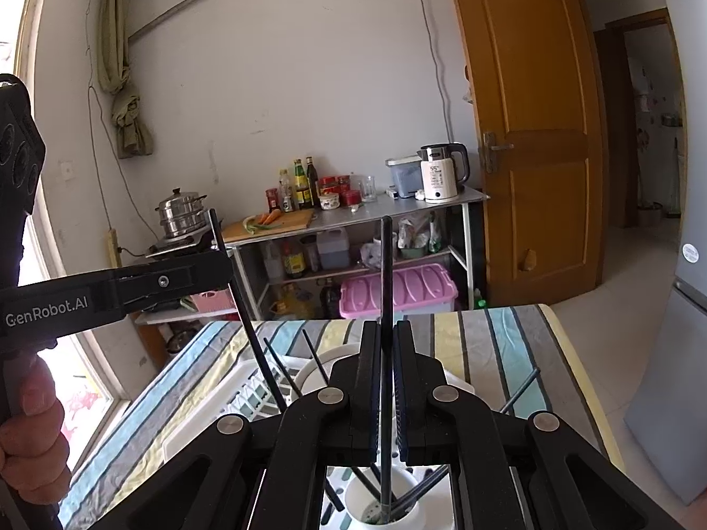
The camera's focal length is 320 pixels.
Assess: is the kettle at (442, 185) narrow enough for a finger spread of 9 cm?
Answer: nope
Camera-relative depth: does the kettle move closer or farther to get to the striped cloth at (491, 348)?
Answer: closer
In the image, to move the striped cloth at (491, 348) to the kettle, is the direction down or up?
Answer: up
